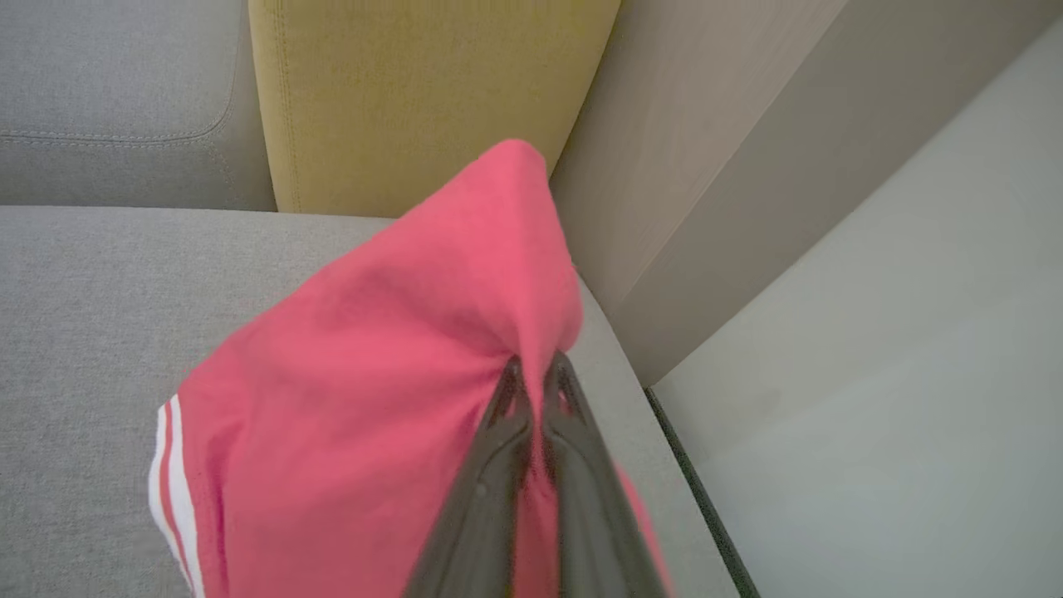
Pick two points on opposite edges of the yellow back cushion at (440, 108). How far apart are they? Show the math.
Real span ≈ 30.5 cm
Opposite edges: (260, 108), (580, 108)
Apparent span = 580 - 260 = 320 px
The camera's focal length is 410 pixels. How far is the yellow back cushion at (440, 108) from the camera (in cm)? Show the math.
Distance from the camera = focal length * real span / apparent span = 410 * 30.5 / 320 = 39.1 cm
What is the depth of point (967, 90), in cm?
30.5
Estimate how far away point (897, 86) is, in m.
0.287
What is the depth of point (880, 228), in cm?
37.9
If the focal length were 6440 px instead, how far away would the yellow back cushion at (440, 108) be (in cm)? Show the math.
Distance from the camera = focal length * real span / apparent span = 6440 * 30.5 / 320 = 613.8 cm
